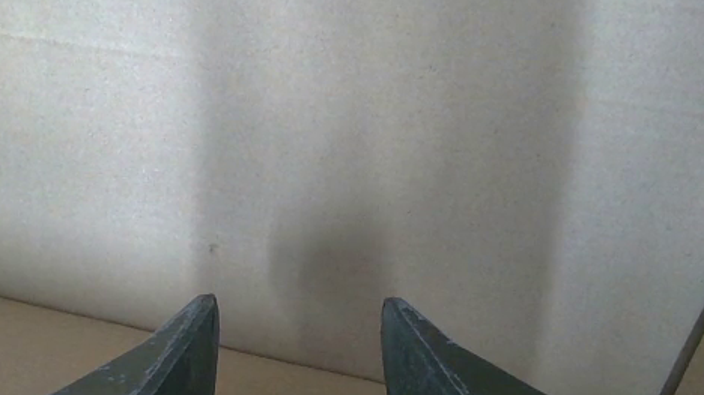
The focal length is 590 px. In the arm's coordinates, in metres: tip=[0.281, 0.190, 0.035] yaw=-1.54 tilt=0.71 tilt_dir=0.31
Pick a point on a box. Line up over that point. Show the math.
Box: at (301, 93)
Going straight down, the gripper lands at: (318, 285)
Gap right in the picture ≈ -0.004 m
Gap up in the picture ≈ 0.055 m
Picture right, in the arm's axes = (cos(yaw), sin(yaw)) = (cos(-1.54), sin(-1.54)) = (0.031, -1.000)
Picture up, in the arm's axes = (-sin(yaw), cos(yaw)) = (1.000, 0.031)
Move = gap right · picture right + gap up · picture up = -0.004 · (0.031, -1.000) + 0.055 · (1.000, 0.031) = (0.055, 0.006) m
Goal = tip + move = (0.281, 0.190) + (0.055, 0.006) = (0.336, 0.196) m
Distance to move = √(0.055² + 0.006²) = 0.055 m
Lined up already (within 0.02 m)? 0.055 ≥ 0.02, so no
